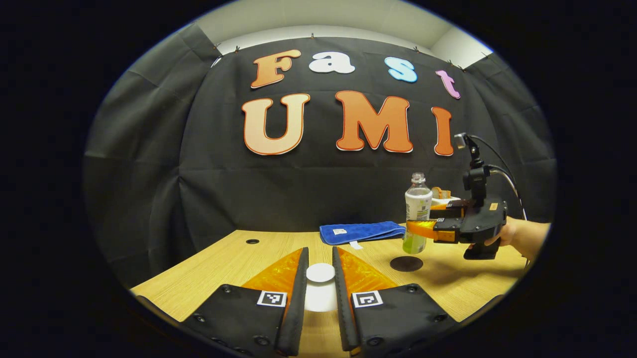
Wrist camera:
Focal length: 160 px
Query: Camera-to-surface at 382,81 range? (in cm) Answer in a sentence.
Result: Relative to the camera, the surface at 382,81 sits at a depth of 60.8cm.
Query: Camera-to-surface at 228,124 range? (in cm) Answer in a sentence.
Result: Relative to the camera, the surface at 228,124 sits at a depth of 61.1cm.
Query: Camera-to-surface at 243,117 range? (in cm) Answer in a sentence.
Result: Relative to the camera, the surface at 243,117 sits at a depth of 61.9cm.
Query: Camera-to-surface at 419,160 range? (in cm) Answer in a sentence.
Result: Relative to the camera, the surface at 419,160 sits at a depth of 62.9cm.
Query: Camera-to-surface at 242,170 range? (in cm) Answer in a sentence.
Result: Relative to the camera, the surface at 242,170 sits at a depth of 63.8cm.
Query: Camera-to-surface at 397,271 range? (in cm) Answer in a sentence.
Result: Relative to the camera, the surface at 397,271 sits at a depth of 31.6cm.
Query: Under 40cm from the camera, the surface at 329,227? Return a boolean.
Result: false
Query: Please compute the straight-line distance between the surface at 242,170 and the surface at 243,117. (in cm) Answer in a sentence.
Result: The straight-line distance between the surface at 242,170 and the surface at 243,117 is 28.3cm.
